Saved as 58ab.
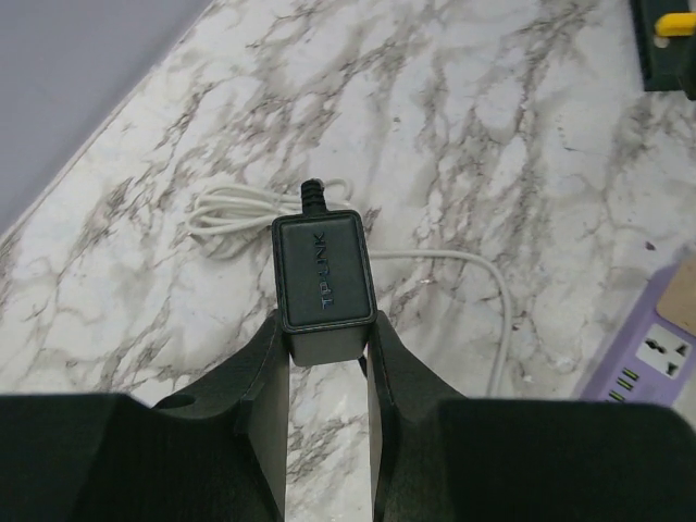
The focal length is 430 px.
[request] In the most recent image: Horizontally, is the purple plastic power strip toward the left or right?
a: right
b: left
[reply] a
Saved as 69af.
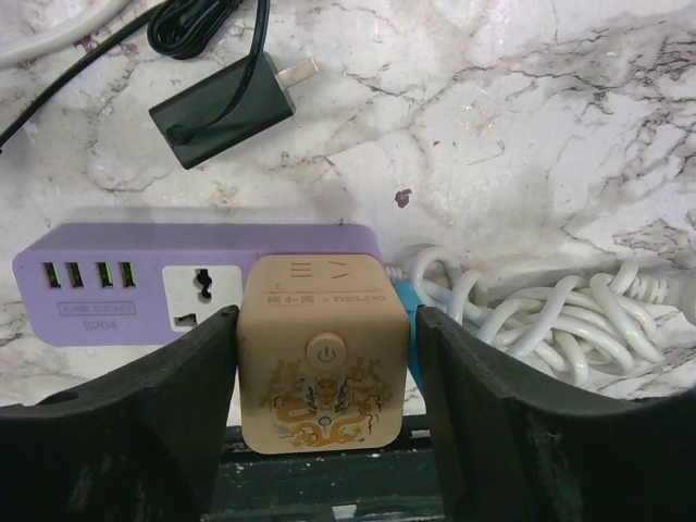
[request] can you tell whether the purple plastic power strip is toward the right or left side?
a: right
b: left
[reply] b
